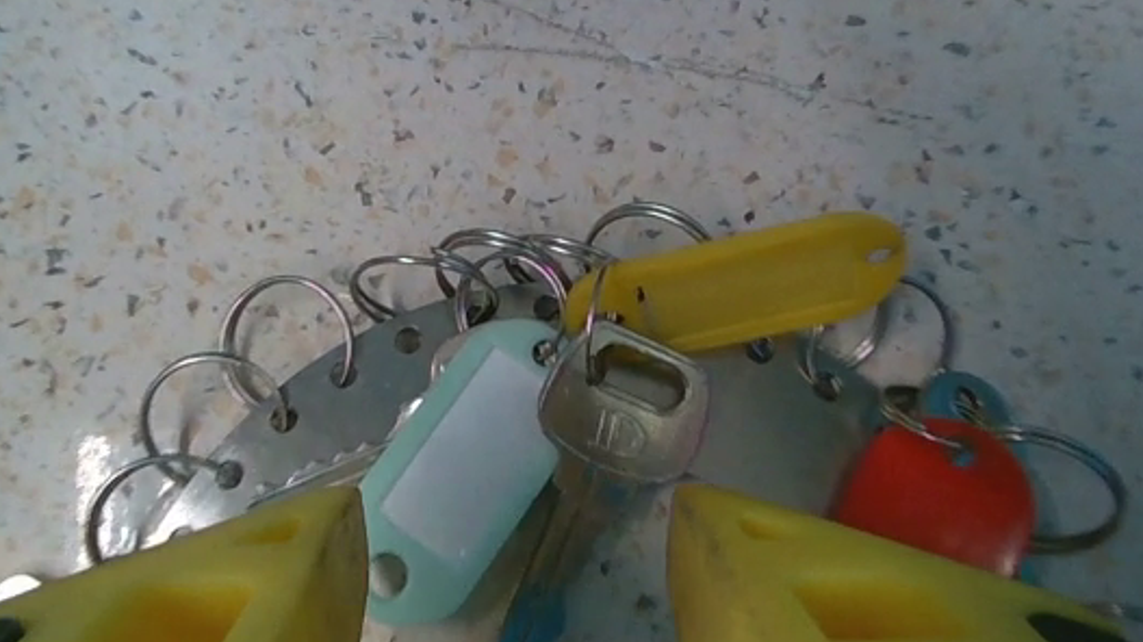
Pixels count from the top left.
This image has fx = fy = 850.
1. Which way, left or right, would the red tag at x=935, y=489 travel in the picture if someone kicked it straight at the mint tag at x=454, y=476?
left
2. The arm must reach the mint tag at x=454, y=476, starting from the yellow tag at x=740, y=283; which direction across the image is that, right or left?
left
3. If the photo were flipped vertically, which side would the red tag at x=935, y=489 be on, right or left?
right
